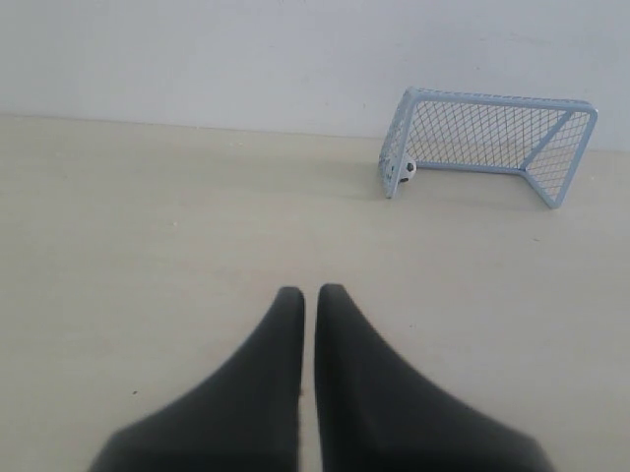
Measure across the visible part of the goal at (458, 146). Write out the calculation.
True size: about 21.9 cm
Opposite edges: (385, 141), (580, 156)
Size in pixels = sqrt((580 - 385)^2 + (156 - 141)^2) = 196 px
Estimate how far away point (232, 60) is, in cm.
65.4
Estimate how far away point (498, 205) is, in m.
0.567
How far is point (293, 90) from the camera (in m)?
0.679
